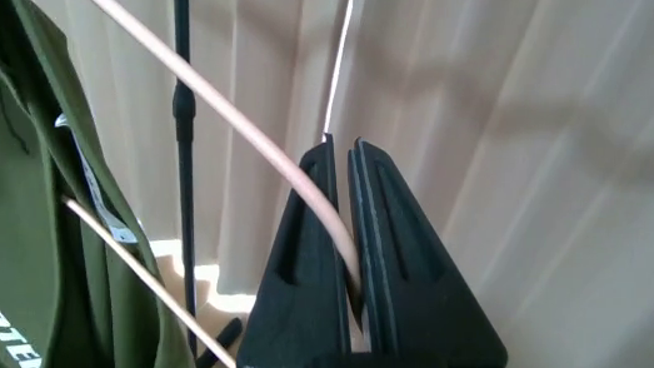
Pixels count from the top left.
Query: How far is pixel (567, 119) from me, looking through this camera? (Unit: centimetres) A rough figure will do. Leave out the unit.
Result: 61
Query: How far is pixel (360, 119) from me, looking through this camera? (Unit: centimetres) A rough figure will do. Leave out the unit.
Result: 73
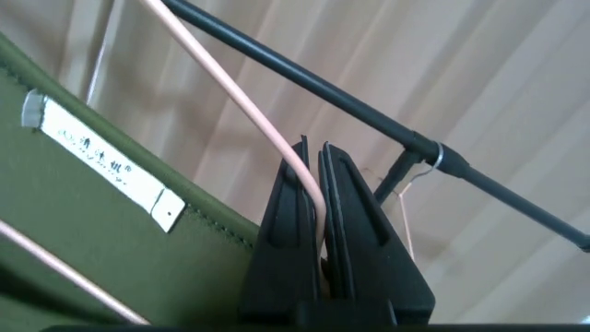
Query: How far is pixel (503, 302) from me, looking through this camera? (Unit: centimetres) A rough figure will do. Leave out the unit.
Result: 90
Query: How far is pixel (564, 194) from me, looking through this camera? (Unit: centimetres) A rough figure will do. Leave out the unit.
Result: 74
